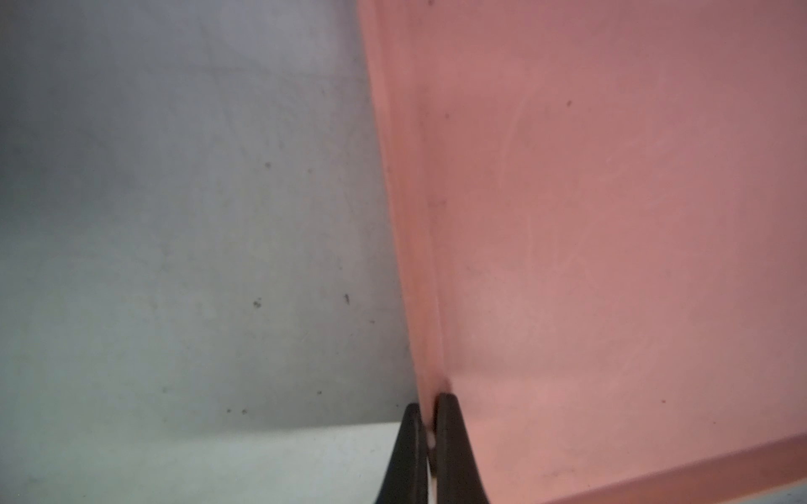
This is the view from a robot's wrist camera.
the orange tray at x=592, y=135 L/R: Right
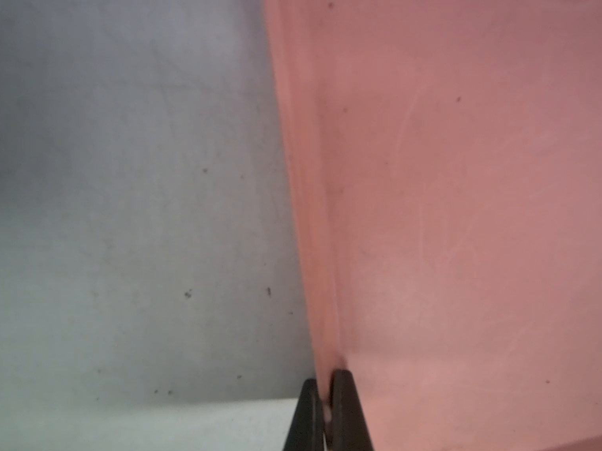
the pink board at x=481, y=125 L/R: Right
